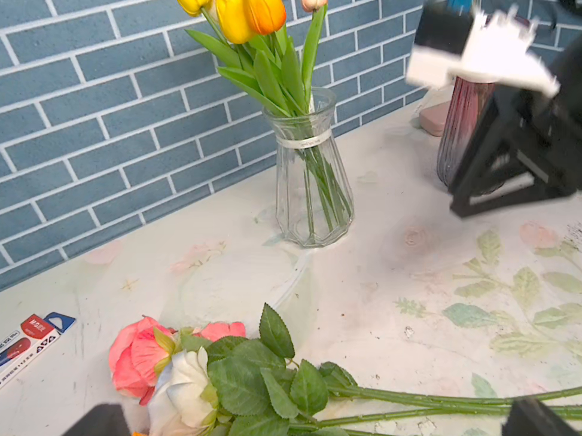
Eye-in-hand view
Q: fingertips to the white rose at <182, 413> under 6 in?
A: no
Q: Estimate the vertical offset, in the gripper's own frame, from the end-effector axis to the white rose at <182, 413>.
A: down 8.1 in
